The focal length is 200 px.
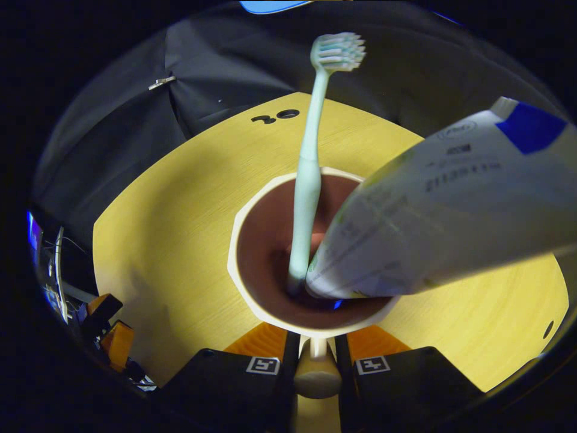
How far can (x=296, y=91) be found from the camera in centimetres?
50.2

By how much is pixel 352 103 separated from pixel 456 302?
50.5 cm

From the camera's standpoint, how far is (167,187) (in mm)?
363

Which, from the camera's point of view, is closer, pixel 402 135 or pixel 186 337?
pixel 186 337

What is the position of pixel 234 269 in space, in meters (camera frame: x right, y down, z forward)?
(-0.021, 0.023, 0.069)

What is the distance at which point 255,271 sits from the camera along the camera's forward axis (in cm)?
8.5

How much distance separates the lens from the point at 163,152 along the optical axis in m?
0.73

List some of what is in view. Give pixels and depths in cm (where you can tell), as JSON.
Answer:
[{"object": "white toothpaste", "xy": [458, 204]}, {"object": "pale green toothbrush", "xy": [309, 174], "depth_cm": 8.8}]

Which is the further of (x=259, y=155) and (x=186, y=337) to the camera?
(x=259, y=155)

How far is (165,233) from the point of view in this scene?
0.949ft

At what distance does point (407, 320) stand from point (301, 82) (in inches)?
25.14

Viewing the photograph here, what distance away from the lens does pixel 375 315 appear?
0.186 feet

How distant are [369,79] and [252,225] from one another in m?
0.40

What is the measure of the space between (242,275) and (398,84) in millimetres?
387

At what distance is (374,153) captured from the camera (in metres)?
0.29

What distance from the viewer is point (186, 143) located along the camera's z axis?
47.3cm

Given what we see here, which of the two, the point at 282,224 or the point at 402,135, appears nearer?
the point at 282,224

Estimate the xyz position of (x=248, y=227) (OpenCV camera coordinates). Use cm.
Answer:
(-1.8, 0.6, 8.5)
